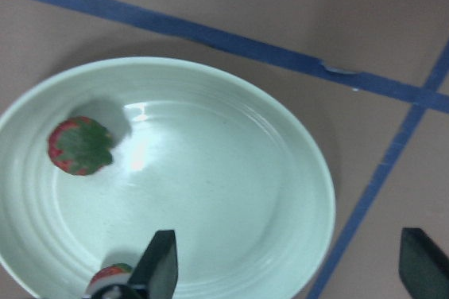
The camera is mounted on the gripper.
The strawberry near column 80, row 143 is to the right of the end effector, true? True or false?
False

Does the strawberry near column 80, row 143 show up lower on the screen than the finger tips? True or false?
False

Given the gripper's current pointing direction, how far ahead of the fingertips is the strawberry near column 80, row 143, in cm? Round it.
~3 cm

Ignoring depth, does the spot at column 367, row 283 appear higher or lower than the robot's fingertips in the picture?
Lower

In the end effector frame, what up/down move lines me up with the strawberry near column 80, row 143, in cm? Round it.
3 cm up

